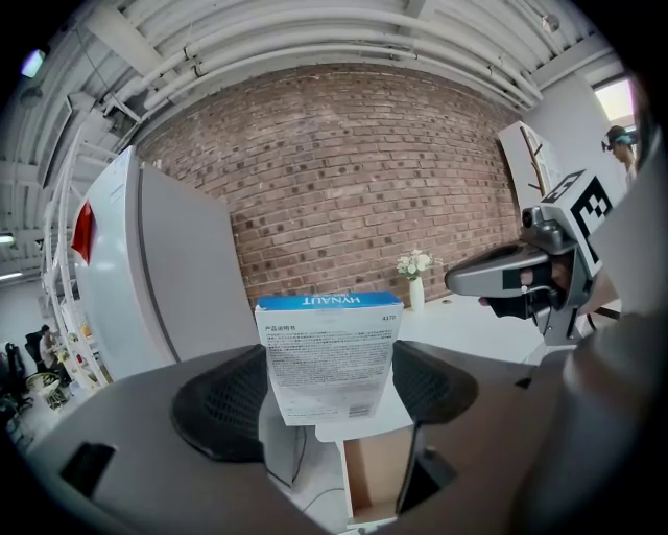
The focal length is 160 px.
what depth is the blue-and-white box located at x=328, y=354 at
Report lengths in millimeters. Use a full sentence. Measured from the camera, the blue-and-white box located at x=328, y=354 is 86 mm away.
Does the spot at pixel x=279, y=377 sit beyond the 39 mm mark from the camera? Yes
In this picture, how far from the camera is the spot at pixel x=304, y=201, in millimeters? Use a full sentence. The distance from the camera to the spot at pixel x=304, y=201 is 774 mm.
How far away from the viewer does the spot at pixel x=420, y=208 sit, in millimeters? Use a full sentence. The z-distance from the camera to the spot at pixel x=420, y=208 is 817 mm.
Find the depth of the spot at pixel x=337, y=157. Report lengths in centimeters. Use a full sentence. The spot at pixel x=337, y=157 appears at a camera distance of 75.1 cm.
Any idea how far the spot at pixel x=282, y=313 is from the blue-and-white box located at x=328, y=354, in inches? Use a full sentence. The real-world distance between the spot at pixel x=282, y=313 and the blue-and-white box located at x=328, y=354 is approximately 1.5 in.
